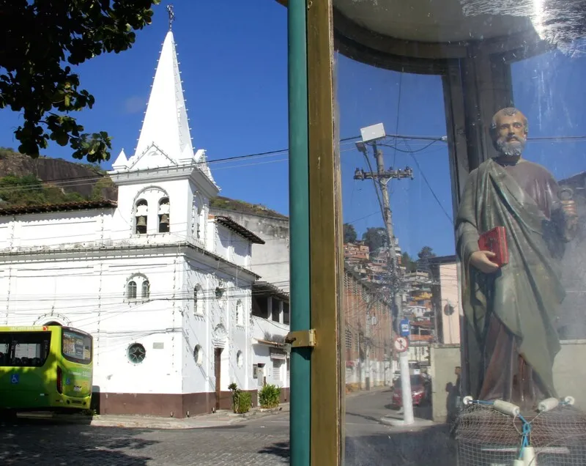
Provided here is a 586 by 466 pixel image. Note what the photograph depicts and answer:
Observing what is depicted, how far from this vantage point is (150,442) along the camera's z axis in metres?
12.1

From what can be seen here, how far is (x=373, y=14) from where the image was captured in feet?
5.86

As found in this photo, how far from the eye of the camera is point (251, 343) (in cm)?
2580

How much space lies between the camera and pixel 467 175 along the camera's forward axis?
1.72 metres

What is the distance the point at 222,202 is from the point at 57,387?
4471cm

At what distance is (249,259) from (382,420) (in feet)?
84.0

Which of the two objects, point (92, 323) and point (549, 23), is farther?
point (92, 323)

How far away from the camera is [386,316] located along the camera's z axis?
1613mm

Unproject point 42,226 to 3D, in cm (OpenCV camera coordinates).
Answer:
(-909, -25, 2225)

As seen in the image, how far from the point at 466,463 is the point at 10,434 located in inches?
543

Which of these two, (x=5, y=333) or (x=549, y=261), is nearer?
(x=549, y=261)

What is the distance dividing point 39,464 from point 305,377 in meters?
8.79

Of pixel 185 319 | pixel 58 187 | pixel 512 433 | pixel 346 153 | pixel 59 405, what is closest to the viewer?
pixel 512 433

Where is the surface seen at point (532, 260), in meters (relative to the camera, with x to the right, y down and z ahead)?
(0.60, 0.07, 1.52)

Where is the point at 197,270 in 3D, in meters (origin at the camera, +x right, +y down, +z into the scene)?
(-3.44, 1.33, 22.02)

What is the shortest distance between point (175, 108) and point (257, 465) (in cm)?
1715

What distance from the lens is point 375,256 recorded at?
5.51ft

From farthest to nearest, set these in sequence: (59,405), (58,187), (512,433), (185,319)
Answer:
(58,187) → (185,319) → (59,405) → (512,433)

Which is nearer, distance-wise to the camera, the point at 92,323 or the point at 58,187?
the point at 92,323

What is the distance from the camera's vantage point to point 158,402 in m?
19.5

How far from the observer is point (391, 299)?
163cm

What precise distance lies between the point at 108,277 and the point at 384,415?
2088 centimetres

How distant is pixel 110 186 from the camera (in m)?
55.5
